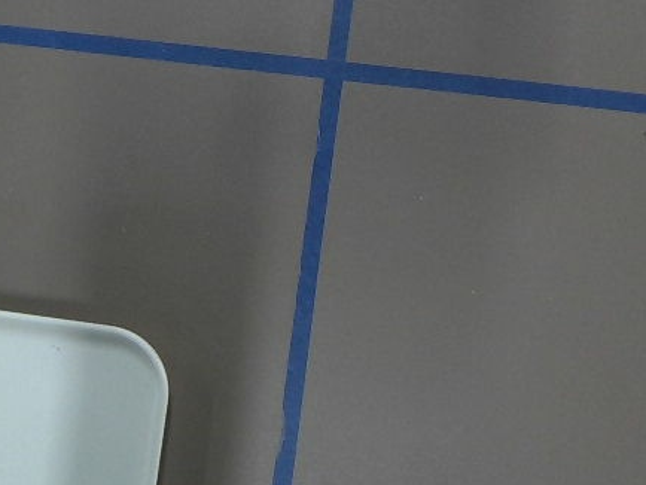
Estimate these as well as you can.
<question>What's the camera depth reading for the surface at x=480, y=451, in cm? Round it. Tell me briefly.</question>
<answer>That's 37 cm.</answer>
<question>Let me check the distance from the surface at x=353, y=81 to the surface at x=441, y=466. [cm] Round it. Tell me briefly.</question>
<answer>I get 21 cm.</answer>
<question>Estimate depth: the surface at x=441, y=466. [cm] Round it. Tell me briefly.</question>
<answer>The camera is 37 cm from the surface at x=441, y=466.</answer>
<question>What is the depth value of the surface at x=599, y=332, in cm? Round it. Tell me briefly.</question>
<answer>Roughly 37 cm.</answer>
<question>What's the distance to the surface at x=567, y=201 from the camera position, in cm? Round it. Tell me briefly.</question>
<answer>Roughly 37 cm.</answer>
